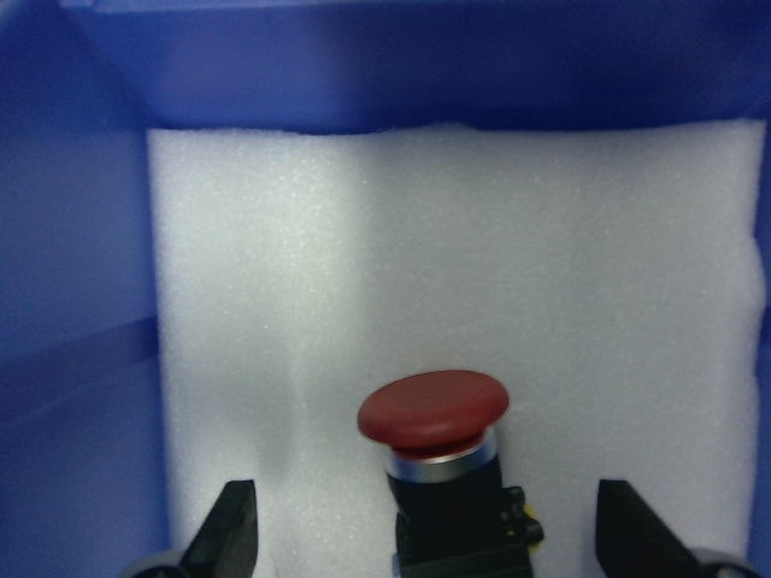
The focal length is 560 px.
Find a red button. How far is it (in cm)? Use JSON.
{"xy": [437, 412], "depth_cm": 13.0}
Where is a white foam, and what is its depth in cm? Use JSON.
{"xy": [580, 267], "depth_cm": 15.9}
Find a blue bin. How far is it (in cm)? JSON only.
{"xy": [98, 71], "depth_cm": 13.2}
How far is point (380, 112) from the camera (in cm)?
15.3
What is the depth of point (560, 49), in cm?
13.3
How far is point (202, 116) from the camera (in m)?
0.153
